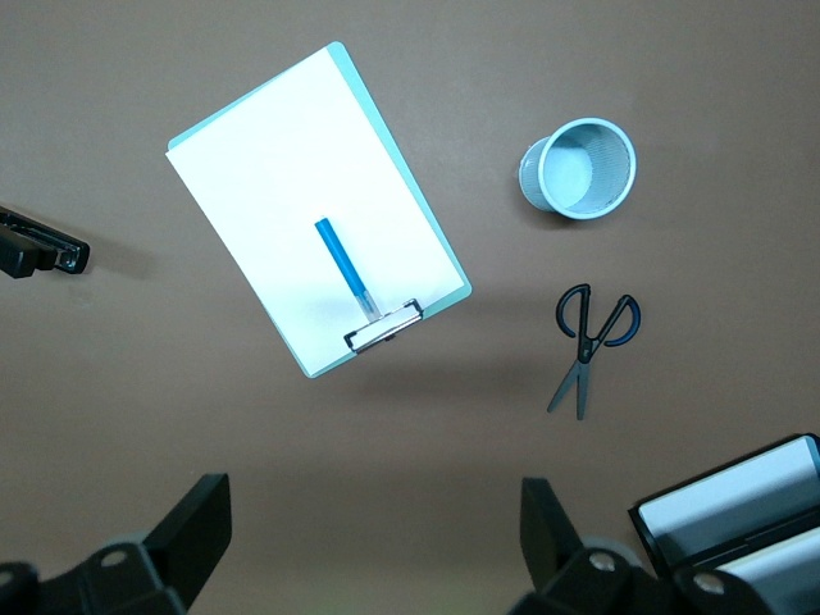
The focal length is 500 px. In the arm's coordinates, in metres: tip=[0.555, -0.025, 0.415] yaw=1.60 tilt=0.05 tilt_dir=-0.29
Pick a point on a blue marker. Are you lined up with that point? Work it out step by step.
Blue marker: at (342, 262)
Where the gripper would land: (405, 304)
Offset right in the picture: about -0.069 m
Offset up in the picture: about 0.049 m
Picture right, in the arm's axes = (cos(yaw), sin(yaw)) = (cos(1.60), sin(1.60)) = (-0.029, 1.000)
Picture up, in the arm's axes = (-sin(yaw), cos(yaw)) = (-1.000, -0.029)
Move = offset right * picture right + offset up * picture up = -0.069 * (-0.029, 1.000) + 0.049 * (-1.000, -0.029) = (-0.047, -0.070) m
Goal = tip + move = (0.555, -0.025) + (-0.047, -0.070) = (0.508, -0.095) m
Distance to move = sqrt((-0.047)^2 + (-0.070)^2) = 0.084 m
Lined up (within 0.02 m)? 0.084 >= 0.02, so no
